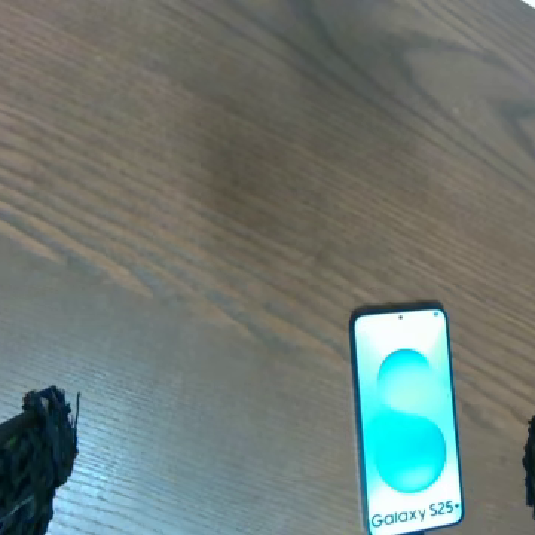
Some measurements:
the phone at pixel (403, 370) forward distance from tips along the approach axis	21 cm
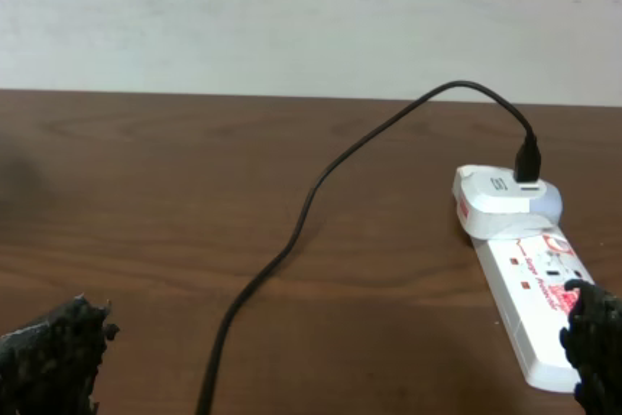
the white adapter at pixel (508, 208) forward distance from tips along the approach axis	22 cm
